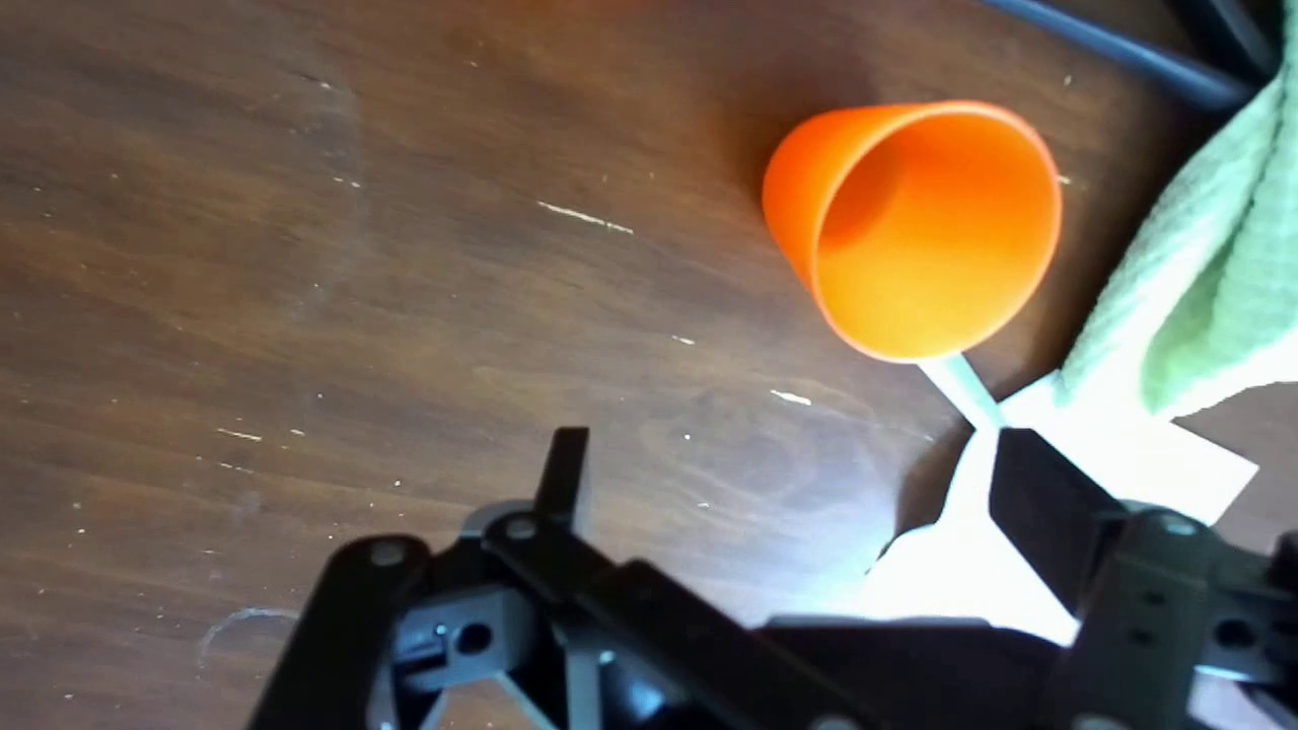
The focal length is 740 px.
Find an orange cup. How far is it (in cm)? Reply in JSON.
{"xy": [937, 232], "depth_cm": 27.4}
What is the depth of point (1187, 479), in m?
0.390
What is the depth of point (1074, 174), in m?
0.306
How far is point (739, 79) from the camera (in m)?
0.269
